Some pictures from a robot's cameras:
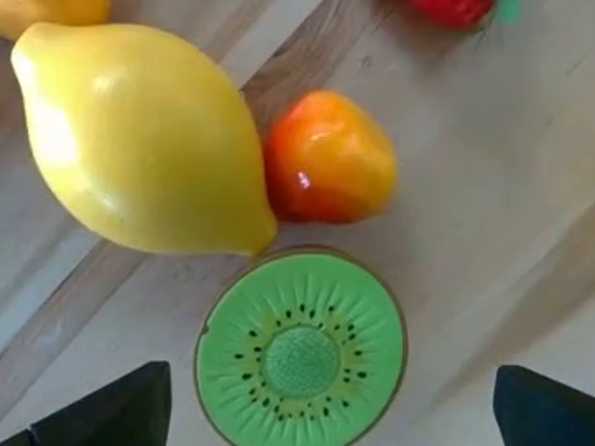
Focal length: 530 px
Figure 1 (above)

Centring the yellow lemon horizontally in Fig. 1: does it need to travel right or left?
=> right
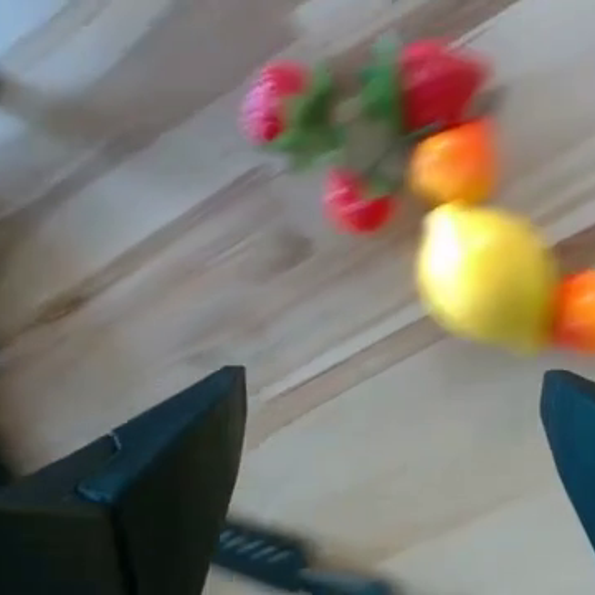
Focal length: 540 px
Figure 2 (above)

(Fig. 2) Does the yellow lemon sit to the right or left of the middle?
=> right
